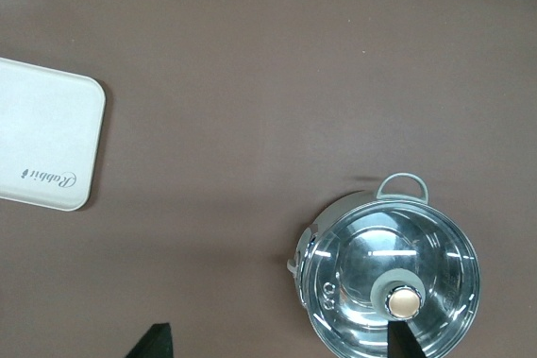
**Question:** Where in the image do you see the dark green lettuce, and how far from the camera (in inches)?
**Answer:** I don't see the dark green lettuce anywhere in the frame.

**Question:** Where in the image can you see the lid knob?
**Answer:** (x=403, y=300)

